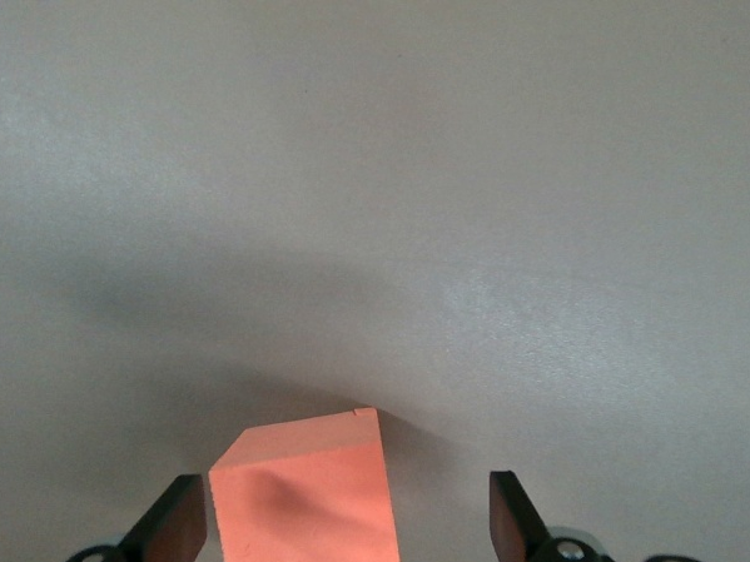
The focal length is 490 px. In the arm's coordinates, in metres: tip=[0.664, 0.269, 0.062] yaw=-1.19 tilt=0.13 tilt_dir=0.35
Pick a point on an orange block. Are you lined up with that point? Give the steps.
Orange block: pixel (307, 513)
Going straight down, the gripper lands at: (349, 466)
Error right in the picture ≈ -0.015 m
Error up in the picture ≈ -0.017 m
Picture right, in the arm's axes = (cos(yaw), sin(yaw)) = (cos(-1.19), sin(-1.19)) = (0.372, -0.928)
Picture up, in the arm's axes = (-sin(yaw), cos(yaw)) = (0.928, 0.372)
Move = error right * picture right + error up * picture up = -0.015 * (0.372, -0.928) + (-0.017) * (0.928, 0.372) = (-0.021, 0.008) m
Goal = tip + move = (0.664, 0.269) + (-0.021, 0.008) = (0.643, 0.277) m
Length of the move = sqrt((-0.021)^2 + 0.008^2) = 0.022 m
Lined up (within 0.02 m)? 0.022 >= 0.02, so no
